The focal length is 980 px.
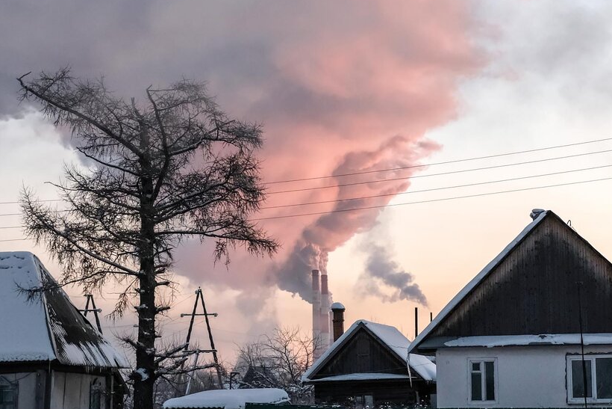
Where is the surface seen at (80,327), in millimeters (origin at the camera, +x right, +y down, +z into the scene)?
(-8404, 4571, 36170)

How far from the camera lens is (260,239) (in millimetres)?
32259

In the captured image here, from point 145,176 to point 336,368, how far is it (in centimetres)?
2136

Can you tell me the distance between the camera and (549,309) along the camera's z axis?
29726mm

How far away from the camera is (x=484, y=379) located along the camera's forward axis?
29.9m

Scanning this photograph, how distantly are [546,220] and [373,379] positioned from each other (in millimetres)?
20369

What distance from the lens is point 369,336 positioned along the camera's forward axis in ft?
162

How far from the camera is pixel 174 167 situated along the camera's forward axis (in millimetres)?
31951

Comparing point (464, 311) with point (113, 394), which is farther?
point (113, 394)

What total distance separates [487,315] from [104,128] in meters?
13.5

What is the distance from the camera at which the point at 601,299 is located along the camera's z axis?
29.5 meters

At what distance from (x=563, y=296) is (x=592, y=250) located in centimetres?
163

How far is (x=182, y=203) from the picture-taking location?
31844 millimetres

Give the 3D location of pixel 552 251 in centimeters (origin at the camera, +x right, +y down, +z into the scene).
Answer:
(743, 142, 2999)

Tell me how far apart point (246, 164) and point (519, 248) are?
9.09 m

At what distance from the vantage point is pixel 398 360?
161ft

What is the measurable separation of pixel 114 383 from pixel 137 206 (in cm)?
1071

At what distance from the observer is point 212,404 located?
26.5m

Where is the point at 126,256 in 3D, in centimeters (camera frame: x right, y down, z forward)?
(-578, 168, 3132)

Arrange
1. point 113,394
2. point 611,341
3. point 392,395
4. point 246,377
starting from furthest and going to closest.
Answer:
point 246,377 → point 392,395 → point 113,394 → point 611,341

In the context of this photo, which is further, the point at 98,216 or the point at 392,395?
the point at 392,395

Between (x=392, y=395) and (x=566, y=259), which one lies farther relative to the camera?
(x=392, y=395)

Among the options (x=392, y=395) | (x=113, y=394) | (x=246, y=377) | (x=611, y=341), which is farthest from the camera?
(x=246, y=377)
